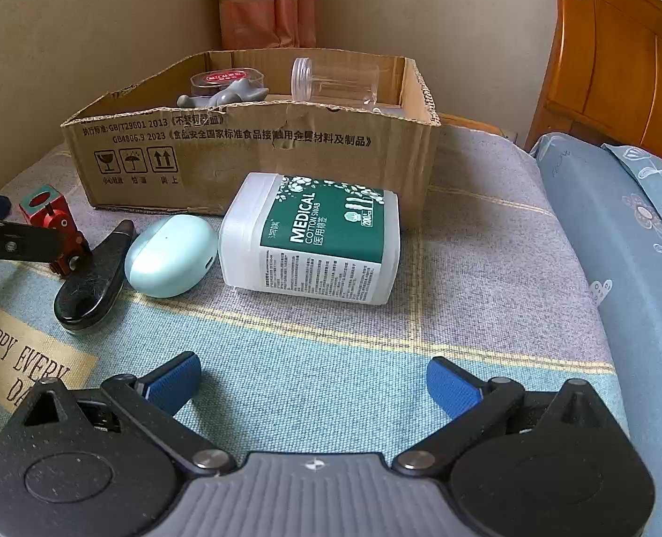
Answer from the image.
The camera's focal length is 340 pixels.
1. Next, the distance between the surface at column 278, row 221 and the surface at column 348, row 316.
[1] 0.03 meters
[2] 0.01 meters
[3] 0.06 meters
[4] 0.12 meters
[3] 0.06 meters
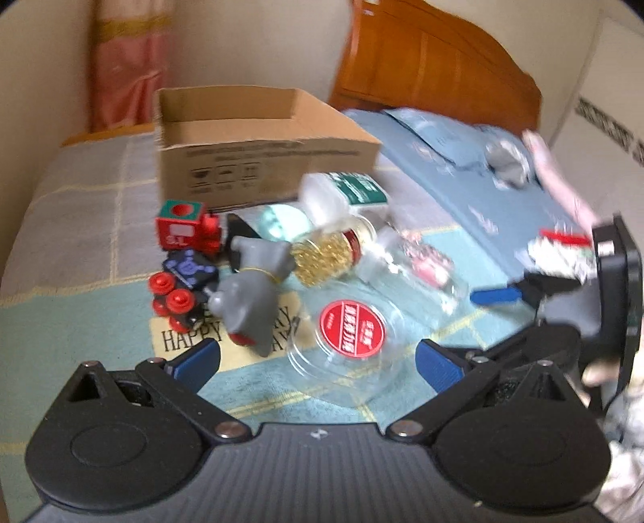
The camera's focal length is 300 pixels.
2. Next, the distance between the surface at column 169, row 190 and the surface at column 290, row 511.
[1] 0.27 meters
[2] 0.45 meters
[1] 0.27 meters
